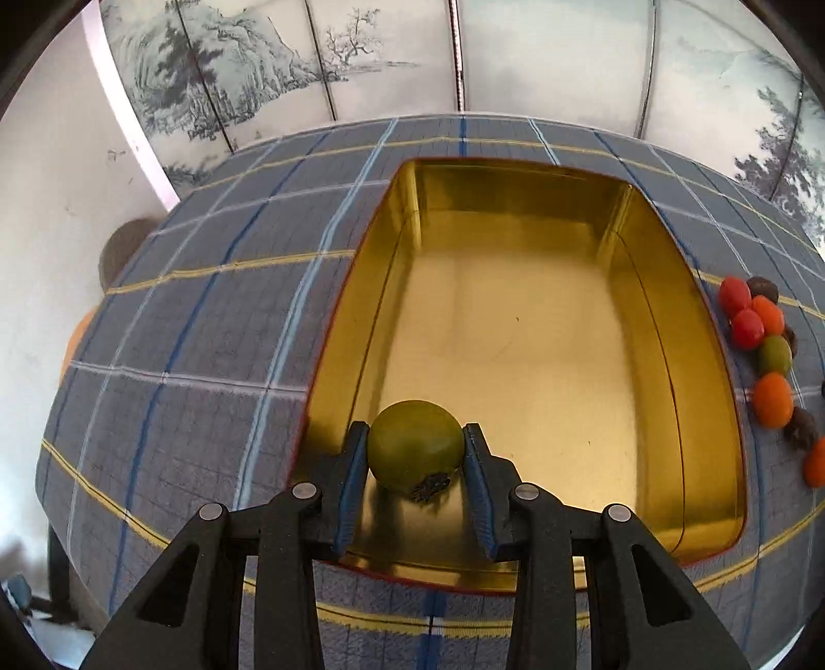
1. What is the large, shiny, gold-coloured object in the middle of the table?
It is an open rectangular container with a gold-coloured interior.
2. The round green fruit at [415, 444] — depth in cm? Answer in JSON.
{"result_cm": 10}
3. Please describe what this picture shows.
The picture shows a black gripper holding a greenish-brown fruit over a gold-coloured container on a checked cloth, with several small fruit-like items to the right and landscape-painted panels behind.
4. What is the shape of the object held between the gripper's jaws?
The object held between the jaws is round.
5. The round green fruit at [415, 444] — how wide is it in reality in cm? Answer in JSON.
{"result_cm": 4}
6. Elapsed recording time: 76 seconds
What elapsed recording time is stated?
76 seconds
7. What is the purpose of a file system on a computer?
A file system organises how data is stored and retrieved on a storage device.
